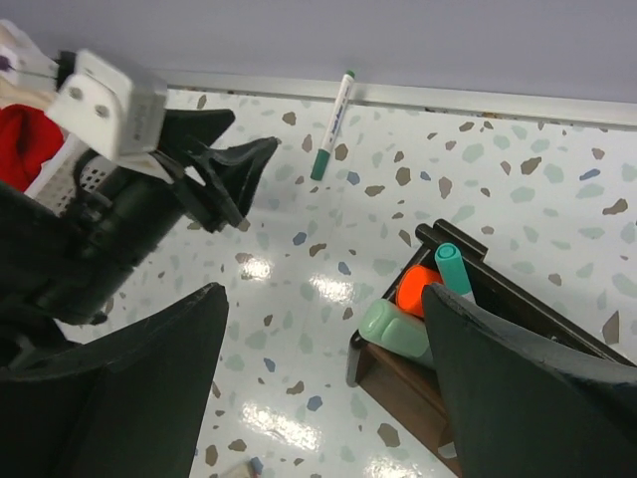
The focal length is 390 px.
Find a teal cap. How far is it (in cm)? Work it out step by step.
Pixel: (450, 263)
Opposite edges: (440, 273), (463, 266)
Size in the image = sqrt((463 - 440)^2 + (273 - 266)^2) = 24 px
Real size ≈ 1.2 cm
Distance = focal length * real size / size in the image = 390 * 1.2 / 24 = 19.5 cm
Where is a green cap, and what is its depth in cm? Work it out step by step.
Pixel: (321, 159)
Opposite edges: (315, 179), (324, 150)
Size in the image = sqrt((324 - 315)^2 + (179 - 150)^2) = 30 px
Real size ≈ 3.1 cm
Distance = focal length * real size / size in the image = 390 * 3.1 / 30 = 40.3 cm
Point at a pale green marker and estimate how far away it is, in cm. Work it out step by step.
Pixel: (328, 141)
Opposite edges: (315, 180), (352, 71)
Size in the image = sqrt((352 - 315)^2 + (180 - 71)^2) = 115 px
Real size ≈ 12.3 cm
Distance = focal length * real size / size in the image = 390 * 12.3 / 115 = 41.7 cm
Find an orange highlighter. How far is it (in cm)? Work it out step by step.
Pixel: (419, 276)
Opposite edges: (406, 310), (427, 269)
Size in the image = sqrt((427 - 406)^2 + (310 - 269)^2) = 46 px
Real size ≈ 2.5 cm
Distance = focal length * real size / size in the image = 390 * 2.5 / 46 = 21.2 cm
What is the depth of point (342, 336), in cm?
36.4
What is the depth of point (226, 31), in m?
0.425
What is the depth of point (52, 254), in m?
0.222
